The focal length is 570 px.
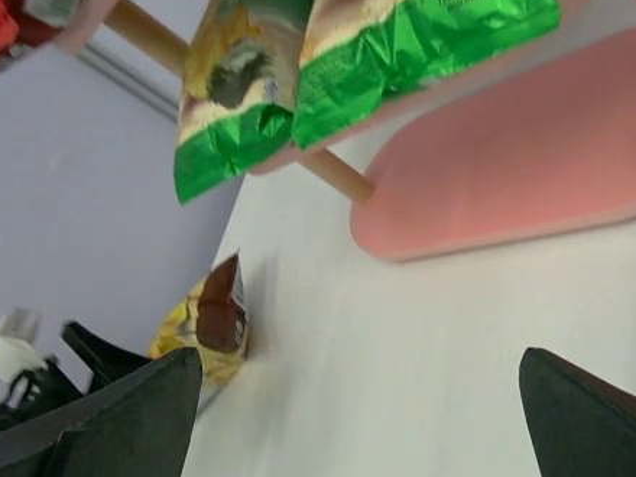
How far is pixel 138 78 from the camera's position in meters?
0.99

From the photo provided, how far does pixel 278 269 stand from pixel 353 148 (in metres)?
0.20

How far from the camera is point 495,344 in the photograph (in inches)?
17.53

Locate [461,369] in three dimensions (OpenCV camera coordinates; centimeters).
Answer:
(12.1, 11.0, 46.0)

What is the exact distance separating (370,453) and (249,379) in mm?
255

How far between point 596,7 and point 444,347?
0.36 metres

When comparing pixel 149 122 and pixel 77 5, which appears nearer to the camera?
pixel 77 5

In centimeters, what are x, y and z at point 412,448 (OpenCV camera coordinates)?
(8.0, 17.7, 45.9)

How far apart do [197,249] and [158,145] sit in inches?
7.47

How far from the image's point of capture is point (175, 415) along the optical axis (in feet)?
0.43

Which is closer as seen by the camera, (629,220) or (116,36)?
(629,220)

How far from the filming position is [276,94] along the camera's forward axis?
386 mm

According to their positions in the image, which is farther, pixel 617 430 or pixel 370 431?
pixel 370 431

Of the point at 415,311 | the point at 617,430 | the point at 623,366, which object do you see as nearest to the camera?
the point at 617,430

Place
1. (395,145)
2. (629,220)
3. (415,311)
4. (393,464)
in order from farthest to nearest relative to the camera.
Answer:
(395,145)
(415,311)
(393,464)
(629,220)

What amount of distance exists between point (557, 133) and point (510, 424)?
0.24 metres

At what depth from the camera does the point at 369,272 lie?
62.5 cm

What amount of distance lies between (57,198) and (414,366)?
63.9 centimetres

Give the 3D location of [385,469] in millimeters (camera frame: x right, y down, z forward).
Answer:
(58, 199, 471)

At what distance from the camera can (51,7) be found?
355mm

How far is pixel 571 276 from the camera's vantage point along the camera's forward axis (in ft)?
1.38

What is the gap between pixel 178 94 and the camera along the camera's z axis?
1.01 meters

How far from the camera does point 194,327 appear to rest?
2.244 ft
